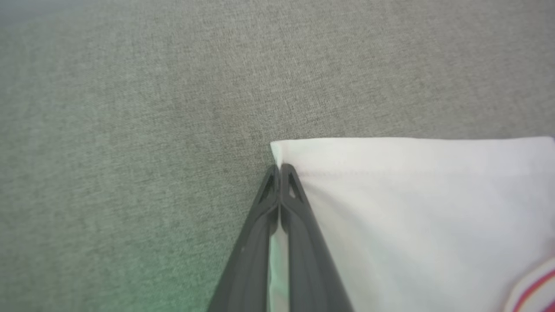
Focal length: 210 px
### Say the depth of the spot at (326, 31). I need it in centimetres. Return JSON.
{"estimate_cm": 11.4}

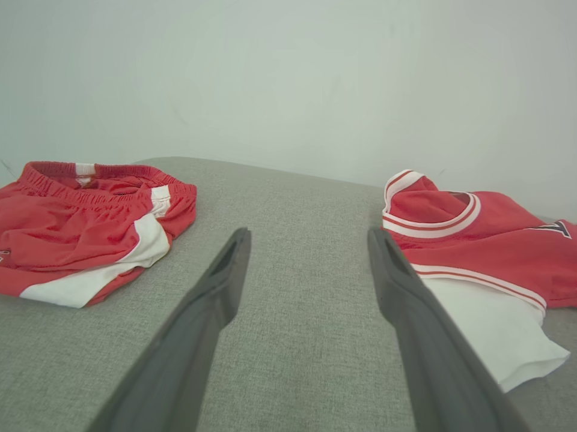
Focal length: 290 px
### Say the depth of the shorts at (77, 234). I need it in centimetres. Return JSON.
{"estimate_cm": 26.0}

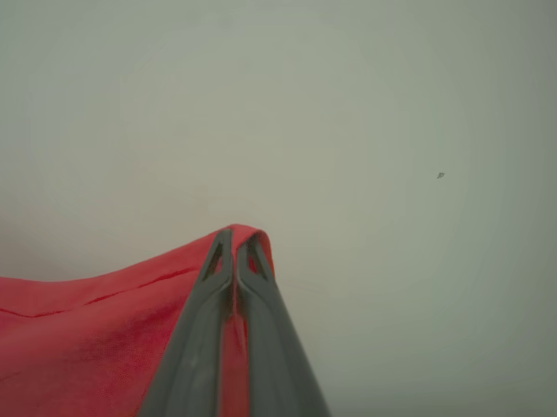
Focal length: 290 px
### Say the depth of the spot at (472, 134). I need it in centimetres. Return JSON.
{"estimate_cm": 27.7}

